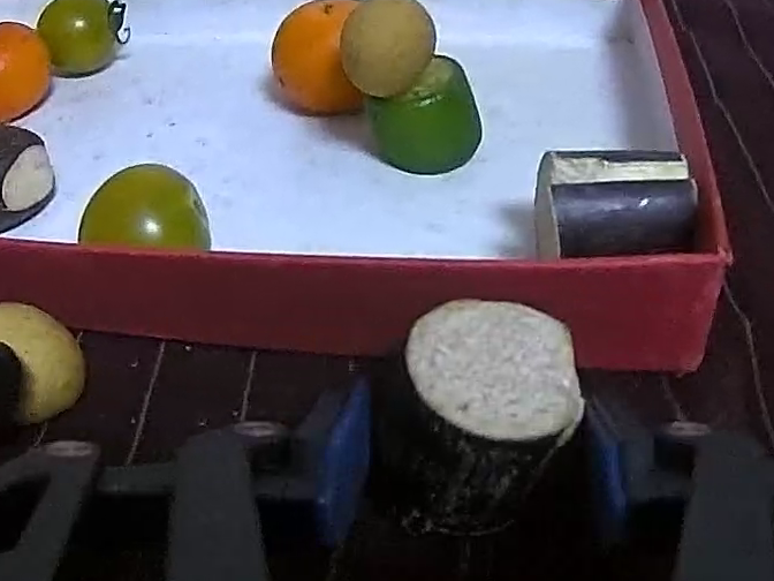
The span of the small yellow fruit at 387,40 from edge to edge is 1.0 inches.
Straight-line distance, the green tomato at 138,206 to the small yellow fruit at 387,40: 3.2 inches.
